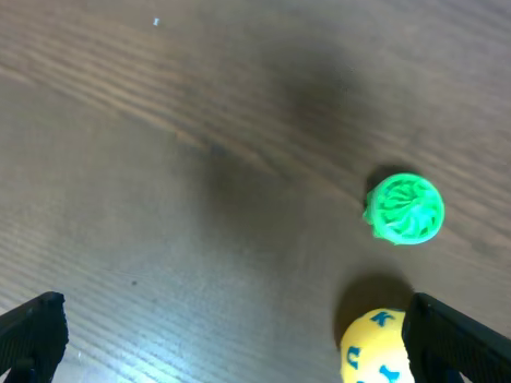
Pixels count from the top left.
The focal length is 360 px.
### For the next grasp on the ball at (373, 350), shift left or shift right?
right

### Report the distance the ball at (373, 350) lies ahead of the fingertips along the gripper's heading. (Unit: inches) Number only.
3

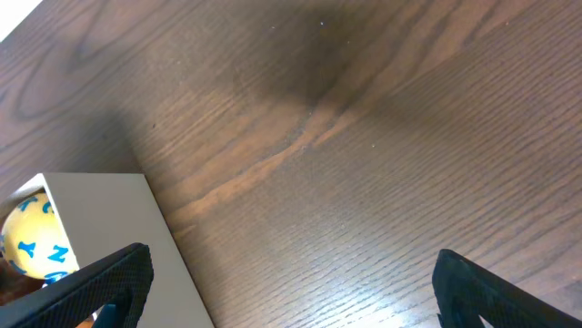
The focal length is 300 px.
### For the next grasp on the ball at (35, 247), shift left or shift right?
left

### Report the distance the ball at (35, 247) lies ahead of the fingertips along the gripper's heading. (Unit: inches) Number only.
4

